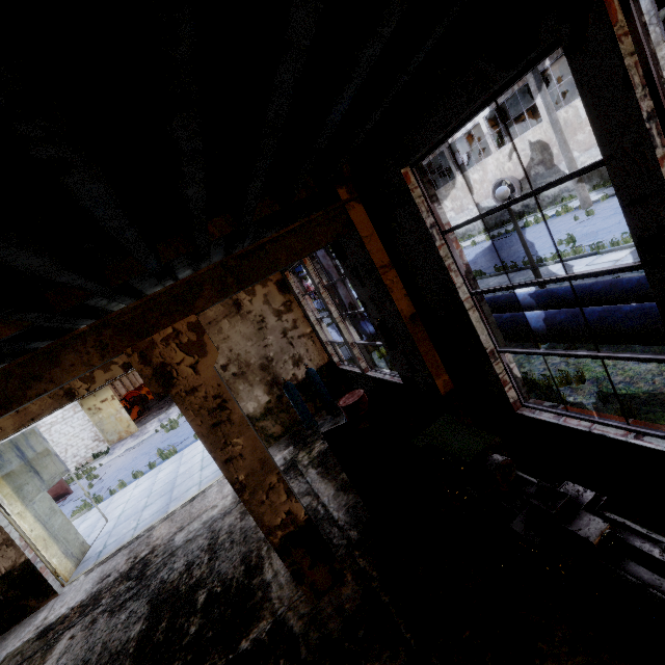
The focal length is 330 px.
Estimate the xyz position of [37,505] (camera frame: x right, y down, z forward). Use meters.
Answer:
(-7.84, 4.61, 8.85)

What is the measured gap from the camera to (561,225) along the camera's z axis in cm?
1698

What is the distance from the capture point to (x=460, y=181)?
94.5 ft

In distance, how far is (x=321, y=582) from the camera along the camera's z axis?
14.1 ft

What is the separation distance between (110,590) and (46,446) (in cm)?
561

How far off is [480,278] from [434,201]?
13.1 m

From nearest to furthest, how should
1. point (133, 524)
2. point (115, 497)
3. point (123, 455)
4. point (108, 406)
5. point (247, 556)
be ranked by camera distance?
point (247, 556)
point (133, 524)
point (115, 497)
point (123, 455)
point (108, 406)

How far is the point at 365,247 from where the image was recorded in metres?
4.57

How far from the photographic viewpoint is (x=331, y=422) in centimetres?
914

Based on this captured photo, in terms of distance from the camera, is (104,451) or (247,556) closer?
(247,556)

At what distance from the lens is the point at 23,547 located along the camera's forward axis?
790 centimetres

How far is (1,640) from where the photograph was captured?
7480 millimetres

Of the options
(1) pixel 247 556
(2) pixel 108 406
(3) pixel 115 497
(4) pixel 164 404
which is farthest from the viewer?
(4) pixel 164 404

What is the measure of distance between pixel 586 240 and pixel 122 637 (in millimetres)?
17326

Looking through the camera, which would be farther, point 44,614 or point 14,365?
point 44,614

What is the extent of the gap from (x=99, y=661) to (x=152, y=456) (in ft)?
40.7

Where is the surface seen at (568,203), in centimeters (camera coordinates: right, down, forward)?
(1550, -848, 2180)

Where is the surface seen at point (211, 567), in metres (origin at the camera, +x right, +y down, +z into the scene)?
(-2.20, 4.28, 6.04)

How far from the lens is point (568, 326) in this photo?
5258mm

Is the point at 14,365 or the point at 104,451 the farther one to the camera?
the point at 104,451

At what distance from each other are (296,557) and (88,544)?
923 cm

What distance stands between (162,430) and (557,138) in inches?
1104

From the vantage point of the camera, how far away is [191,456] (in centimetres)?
1319
